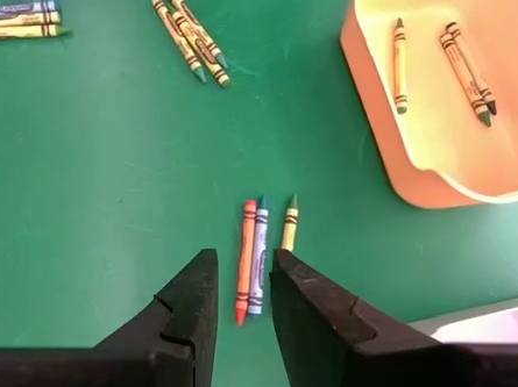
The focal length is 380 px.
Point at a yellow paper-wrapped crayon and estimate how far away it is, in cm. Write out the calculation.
Location: (475, 98)
Edge pixels: (443, 35), (489, 126)
Size in pixels = sqrt((489 - 443)^2 + (126 - 35)^2) = 102 px
Actual size ≈ 9.0 cm
Distance from the camera = focal length * actual size / size in pixels = 380 * 9.0 / 102 = 33.5 cm
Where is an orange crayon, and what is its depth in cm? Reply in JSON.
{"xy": [249, 207], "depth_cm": 28.9}
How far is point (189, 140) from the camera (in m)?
0.305
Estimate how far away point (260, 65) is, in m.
0.325
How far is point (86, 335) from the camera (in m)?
0.268
